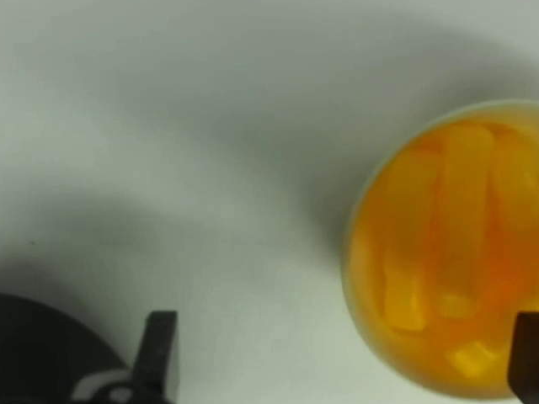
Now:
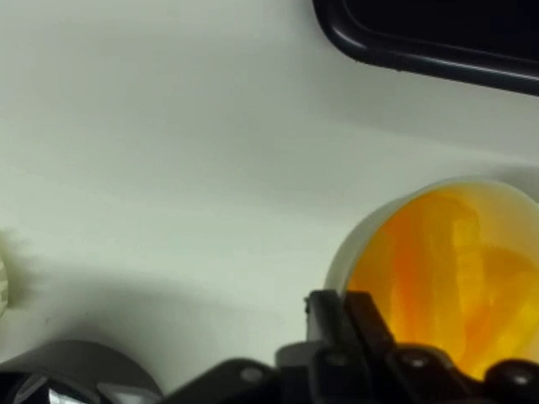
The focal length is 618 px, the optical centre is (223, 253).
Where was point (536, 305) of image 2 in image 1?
moved
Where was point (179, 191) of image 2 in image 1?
[226, 60]
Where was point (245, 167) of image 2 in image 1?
[350, 39]
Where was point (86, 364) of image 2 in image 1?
[26, 358]
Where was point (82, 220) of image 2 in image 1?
[43, 82]
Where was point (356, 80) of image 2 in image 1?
out of view
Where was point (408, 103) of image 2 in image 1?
out of view
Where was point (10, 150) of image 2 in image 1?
out of view
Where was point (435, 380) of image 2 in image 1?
on the gripper
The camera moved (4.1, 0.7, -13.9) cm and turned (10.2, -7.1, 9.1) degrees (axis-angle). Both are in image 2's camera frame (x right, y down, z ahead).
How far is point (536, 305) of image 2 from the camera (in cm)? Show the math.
Match in image 1: it moved, so can't triangulate
Estimated depth ≈ 20.4 cm
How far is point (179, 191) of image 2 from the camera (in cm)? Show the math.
Match in image 1: (226, 60)
Lens distortion: small
Without the rotation = (226, 60) rotated by (-10.2, 7.1, -9.1) degrees = (280, 170)
Shift in x = 280 − 179 = 101 px
Pixels from centre = 280 − 223 = 57 px
Depth = (focal length × move right − pixels from centre × move ahead) / shift = (618 × 4.1 − 57 × (-13.9)) / 101 = (2533.8 − (-792.3)) / 101 = 3326.1 / 101 = 32.9 cm
